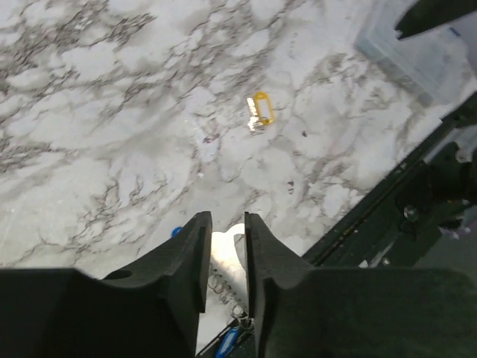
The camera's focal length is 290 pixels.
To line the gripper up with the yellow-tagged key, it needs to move 0.04 meters right.
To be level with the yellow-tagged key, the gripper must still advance 0.28 meters.
